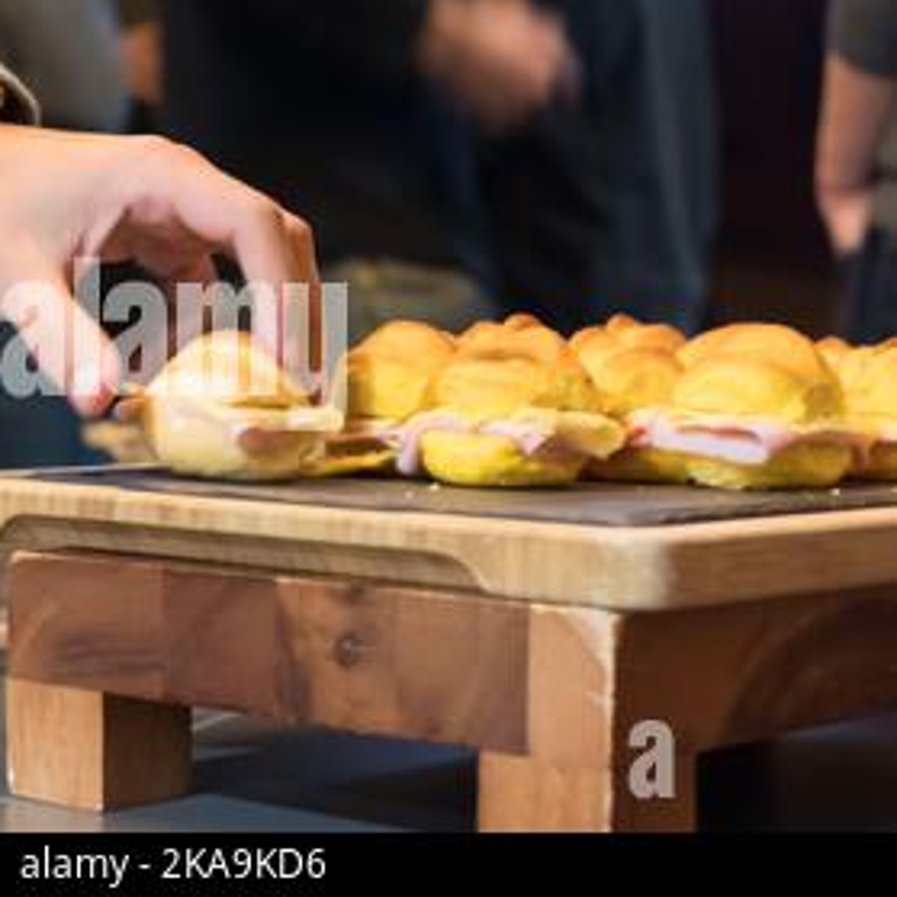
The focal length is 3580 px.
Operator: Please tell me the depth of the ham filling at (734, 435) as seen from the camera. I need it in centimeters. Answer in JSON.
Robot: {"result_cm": 124.0}
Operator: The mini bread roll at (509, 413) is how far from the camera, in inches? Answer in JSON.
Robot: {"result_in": 49.5}
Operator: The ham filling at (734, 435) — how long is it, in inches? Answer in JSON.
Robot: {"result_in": 3.3}
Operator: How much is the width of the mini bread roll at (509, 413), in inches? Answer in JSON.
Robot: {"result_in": 2.8}
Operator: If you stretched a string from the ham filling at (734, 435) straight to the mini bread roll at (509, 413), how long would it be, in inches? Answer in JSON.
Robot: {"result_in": 3.1}
